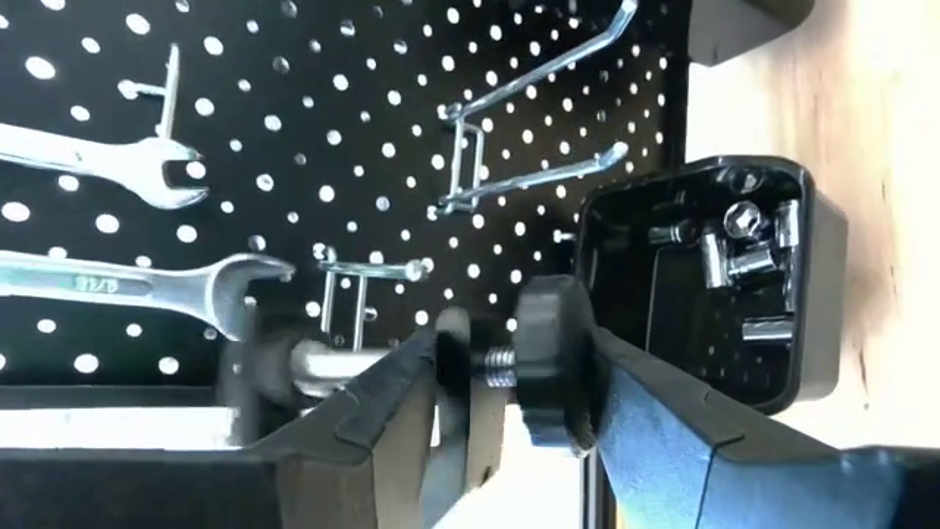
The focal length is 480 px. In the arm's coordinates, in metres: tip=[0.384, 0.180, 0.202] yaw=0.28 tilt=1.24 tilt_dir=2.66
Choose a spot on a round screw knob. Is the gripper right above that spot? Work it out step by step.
Round screw knob: pixel (555, 353)
Spot straight below the gripper: (517, 351)
Offset right in the picture ≈ 0.019 m
Offset up in the picture ≈ -0.005 m
Picture right, in the arm's axes = (cos(yaw), sin(yaw)) = (cos(0.28), sin(0.28)) = (0.961, 0.276)
Picture up, in the arm's axes = (-sin(yaw), cos(yaw)) = (-0.276, 0.961)
Move = offset right · picture right + offset up · picture up = 0.019 · (0.961, 0.276) + (-0.005) · (-0.276, 0.961) = (0.020, 0.000) m
Target = tip + move = (0.384, 0.180) + (0.020, 0.000) = (0.404, 0.180) m
Distance to move = √(0.020² + 0.000²) = 0.02000 m
Lined up (within 0.02 m)? 0.02000 ≥ 0.02, so no
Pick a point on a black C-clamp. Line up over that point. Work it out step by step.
Black C-clamp: pixel (530, 366)
Spot straight below the gripper: (517, 351)
Offset right in the picture ≈ 0.016 m
Offset up in the picture ≈ -0.007 m
Picture right, in the arm's axes = (cos(yaw), sin(yaw)) = (cos(0.28), sin(0.28)) = (0.961, 0.276)
Picture up, in the arm's axes = (-sin(yaw), cos(yaw)) = (-0.276, 0.961)
Move = offset right · picture right + offset up · picture up = 0.016 · (0.961, 0.276) + (-0.007) · (-0.276, 0.961) = (0.017, -0.002) m
Target = tip + move = (0.384, 0.180) + (0.017, -0.002) = (0.401, 0.178) m
Distance to move = √(0.017² + (-0.002)²) = 0.017 m
Lined up before the move (within 0.02 m)? 0.017 < 0.02, so yes
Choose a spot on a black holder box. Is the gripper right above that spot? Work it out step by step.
Black holder box: pixel (705, 279)
Spot straight below the gripper: (517, 351)
Offset right in the picture ≈ -0.055 m (measured parallel to the ground, though from here the point appears right of the landing spot)
Offset up in the picture ≈ 0.054 m
Picture right, in the arm's axes = (cos(yaw), sin(yaw)) = (cos(0.28), sin(0.28)) = (0.961, 0.276)
Picture up, in the arm's axes = (-sin(yaw), cos(yaw)) = (-0.276, 0.961)
Move = offset right · picture right + offset up · picture up = -0.055 · (0.961, 0.276) + 0.054 · (-0.276, 0.961) = (-0.068, 0.037) m
Target = tip + move = (0.384, 0.180) + (-0.068, 0.037) = (0.316, 0.217) m
Distance to move = √((-0.068)² + 0.037²) = 0.077 m
Lined up (within 0.02 m)? 0.077 ≥ 0.02, so no
